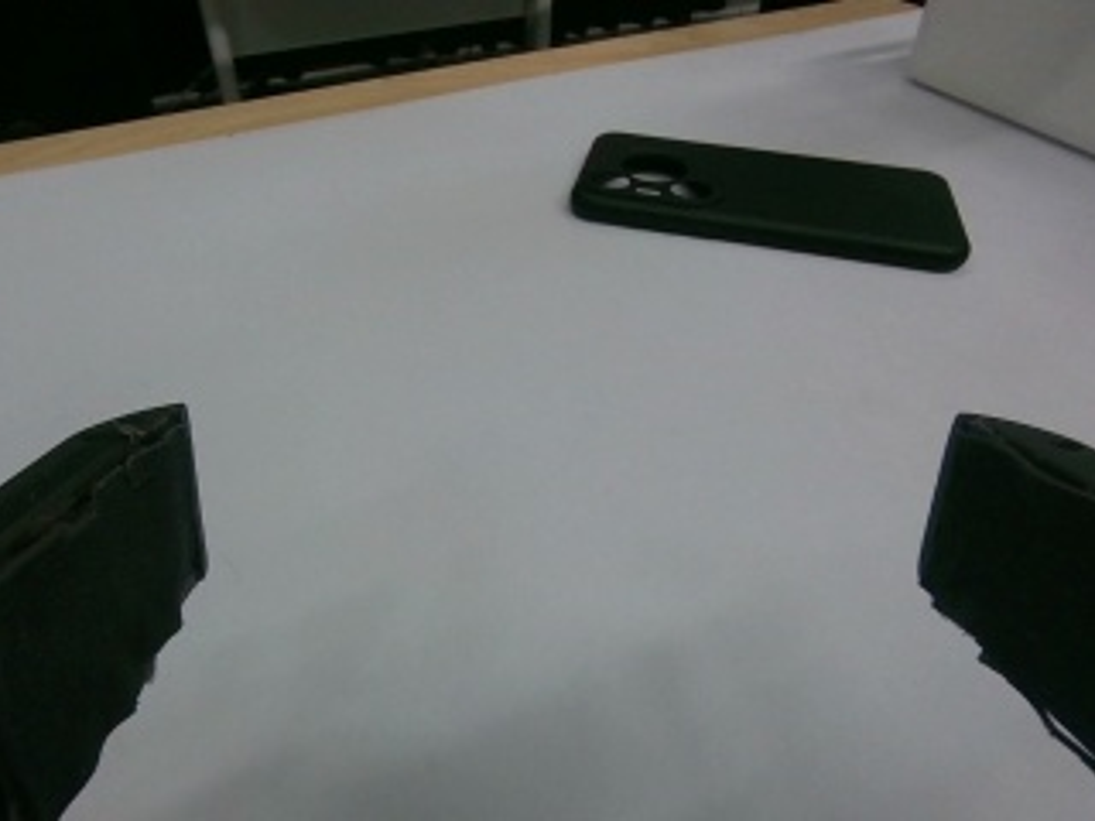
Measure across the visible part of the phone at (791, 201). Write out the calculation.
Actual size ≈ 16.2 cm
Opposite edges: (578, 171), (961, 225)
Size in the image = √((961 − 578)² + (225 − 171)²) = 387 px
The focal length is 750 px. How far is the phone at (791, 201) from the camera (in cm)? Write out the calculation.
Depth = focal length × actual size ÷ size in the image = 750 × 16.2 ÷ 387 = 31.4 cm
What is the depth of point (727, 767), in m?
0.16
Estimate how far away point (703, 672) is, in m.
0.17
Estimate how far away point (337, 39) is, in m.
1.65
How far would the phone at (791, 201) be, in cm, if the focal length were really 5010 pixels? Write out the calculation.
Depth = focal length × actual size ÷ size in the image = 5010 × 16.2 ÷ 387 = 209.7 cm
